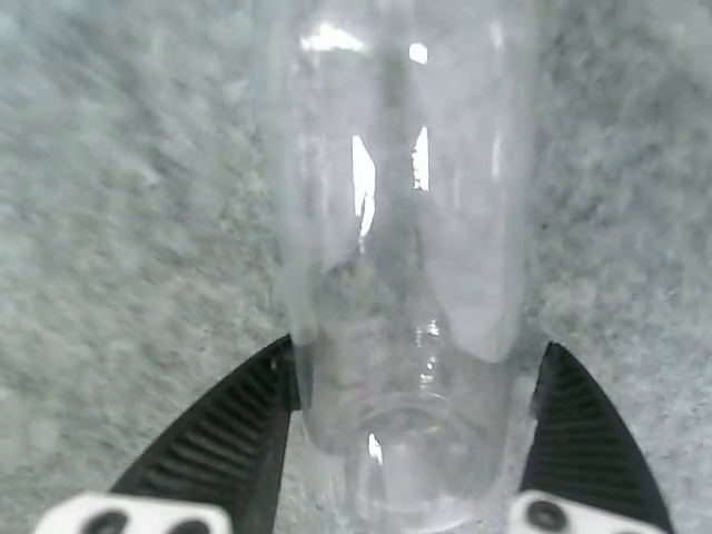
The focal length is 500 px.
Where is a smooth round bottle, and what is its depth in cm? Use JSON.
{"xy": [401, 223], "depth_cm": 10.5}
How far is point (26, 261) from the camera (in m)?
0.116
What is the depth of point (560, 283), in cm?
12.0
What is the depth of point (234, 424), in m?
0.099
